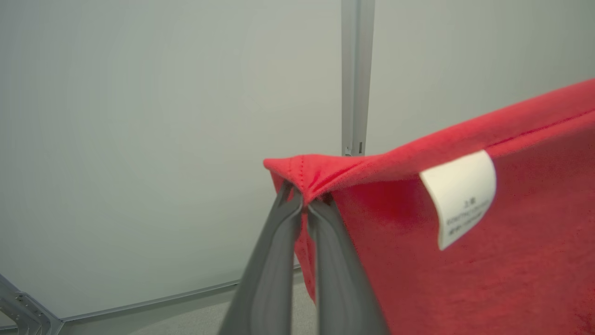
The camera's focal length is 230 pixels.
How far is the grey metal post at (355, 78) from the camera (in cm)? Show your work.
Physical size ≈ 7.0 cm
Edges: (341, 78), (370, 78)
Size in pixels = 370 - 341 = 29 px
Depth = focal length × physical size / size in pixels = 230 × 7.0 / 29 = 55.5 cm
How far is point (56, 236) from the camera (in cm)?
54.3
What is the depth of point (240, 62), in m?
0.457
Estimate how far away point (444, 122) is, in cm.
64.0
